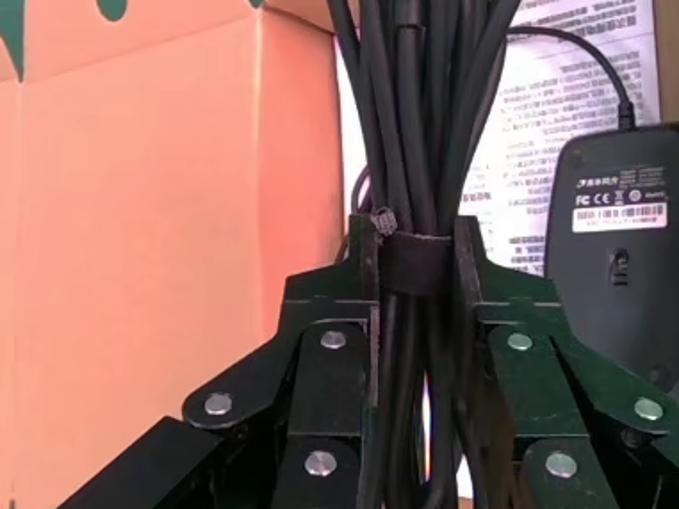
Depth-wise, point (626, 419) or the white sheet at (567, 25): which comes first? point (626, 419)
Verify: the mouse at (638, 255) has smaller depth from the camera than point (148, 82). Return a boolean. true
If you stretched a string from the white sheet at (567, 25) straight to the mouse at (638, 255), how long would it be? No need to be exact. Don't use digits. nine centimetres
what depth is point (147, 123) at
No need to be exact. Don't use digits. thirty-nine centimetres
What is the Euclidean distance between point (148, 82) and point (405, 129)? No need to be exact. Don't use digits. twenty-eight centimetres
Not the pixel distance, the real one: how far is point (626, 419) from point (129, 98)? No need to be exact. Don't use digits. thirty-five centimetres
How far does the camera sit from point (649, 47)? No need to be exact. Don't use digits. twenty-six centimetres
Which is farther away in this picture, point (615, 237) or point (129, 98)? point (129, 98)
